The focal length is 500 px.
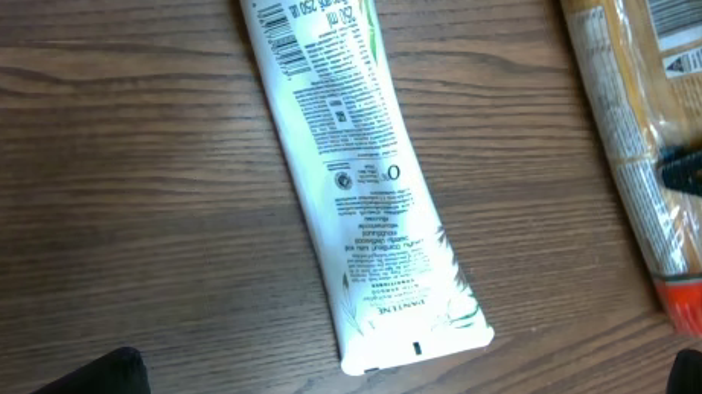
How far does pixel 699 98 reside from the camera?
0.740 ft

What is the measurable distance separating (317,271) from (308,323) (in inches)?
1.06

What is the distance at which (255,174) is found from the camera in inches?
8.95

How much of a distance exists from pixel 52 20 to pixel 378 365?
0.650 ft

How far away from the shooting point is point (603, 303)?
29.0cm

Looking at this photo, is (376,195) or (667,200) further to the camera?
(667,200)

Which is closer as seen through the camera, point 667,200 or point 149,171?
point 149,171

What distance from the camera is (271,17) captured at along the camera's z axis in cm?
18.8

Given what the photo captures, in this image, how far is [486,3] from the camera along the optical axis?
0.777ft

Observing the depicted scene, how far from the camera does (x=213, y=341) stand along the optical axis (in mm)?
238

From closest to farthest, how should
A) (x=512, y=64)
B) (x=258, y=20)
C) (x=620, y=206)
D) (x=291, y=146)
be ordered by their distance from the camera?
(x=258, y=20), (x=291, y=146), (x=512, y=64), (x=620, y=206)

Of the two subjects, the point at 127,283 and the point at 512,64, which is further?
the point at 512,64

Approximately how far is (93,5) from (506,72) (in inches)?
7.24

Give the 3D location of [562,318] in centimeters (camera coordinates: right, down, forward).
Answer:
(12.7, 7.3, 28.5)

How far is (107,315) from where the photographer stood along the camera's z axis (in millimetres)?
225

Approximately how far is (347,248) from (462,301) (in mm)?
59

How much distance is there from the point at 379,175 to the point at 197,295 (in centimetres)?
10.1

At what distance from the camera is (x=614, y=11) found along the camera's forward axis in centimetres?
22.4

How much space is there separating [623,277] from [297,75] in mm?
233

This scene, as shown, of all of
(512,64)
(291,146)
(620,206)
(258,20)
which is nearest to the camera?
(258,20)

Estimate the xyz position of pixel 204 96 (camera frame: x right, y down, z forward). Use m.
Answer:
(-0.061, -0.043, 0.217)

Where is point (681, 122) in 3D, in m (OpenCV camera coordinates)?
(0.166, -0.038, 0.233)

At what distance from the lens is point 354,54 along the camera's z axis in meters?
0.181
